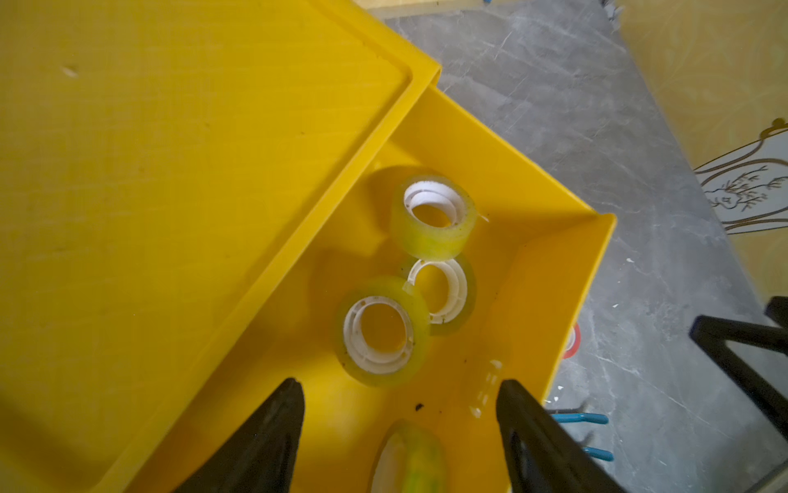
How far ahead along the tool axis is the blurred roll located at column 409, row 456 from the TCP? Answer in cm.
0.9cm
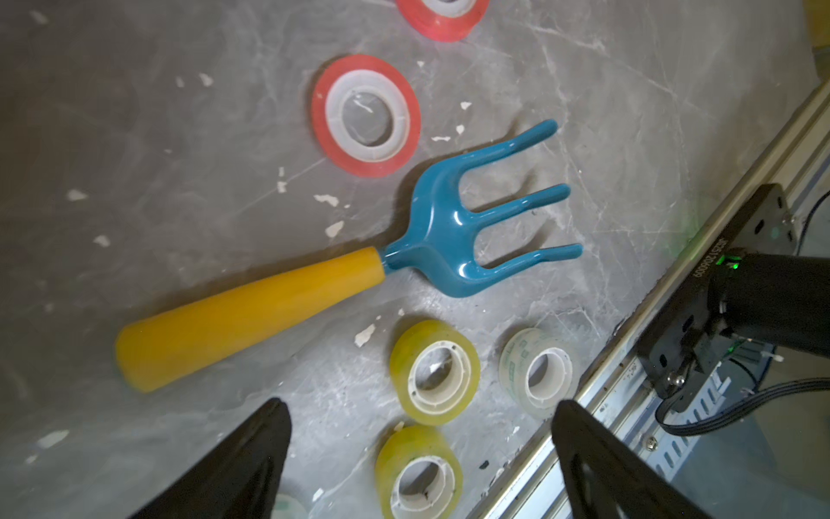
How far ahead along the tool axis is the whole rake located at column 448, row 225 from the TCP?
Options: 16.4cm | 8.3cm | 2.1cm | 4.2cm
8.3cm
